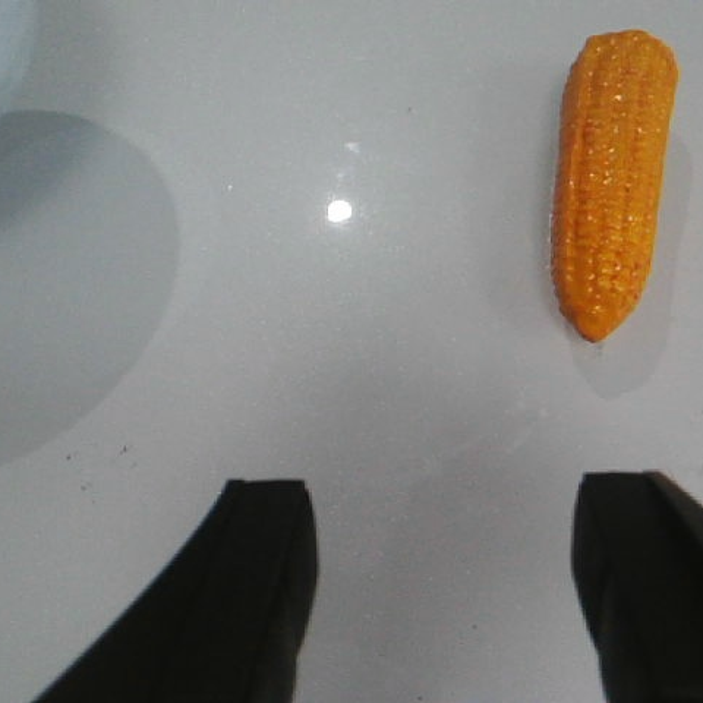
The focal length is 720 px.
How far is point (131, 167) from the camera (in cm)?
34.6
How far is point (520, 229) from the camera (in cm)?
31.8
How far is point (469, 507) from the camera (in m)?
0.276
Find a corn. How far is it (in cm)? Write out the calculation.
Pixel: (618, 94)
Edges: (585, 336), (628, 30)
Apparent size = √((628 - 585)² + (336 - 30)²) = 309 px
Physical size ≈ 12.9 cm
Depth = focal length × physical size / apparent size = 720 × 12.9 / 309 = 30.1 cm
